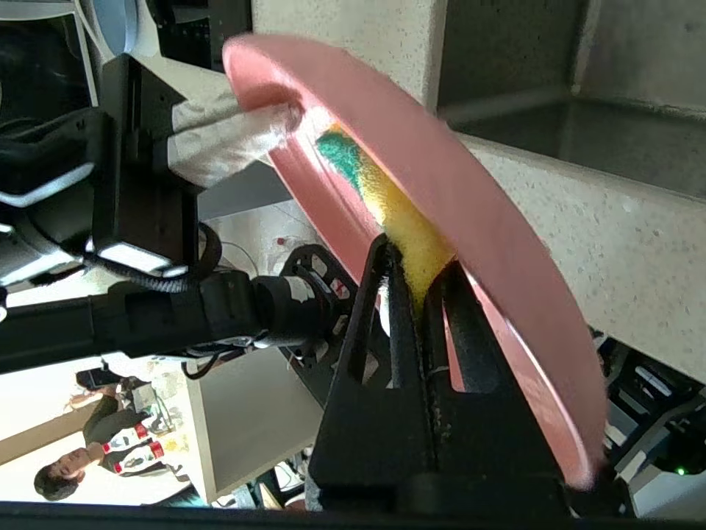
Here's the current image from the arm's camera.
Give the depth of the spot at (666, 126) relative to the camera. Use centimeters. Number only. Answer: 42.9
Work out whether the sponge at (401, 221) or the spot at (202, 59) is the more distant one. Answer: spot at (202, 59)
Checking: how far is the spot at (266, 330) from my camera right now? Use centimeters. Number only. Answer: 52.6
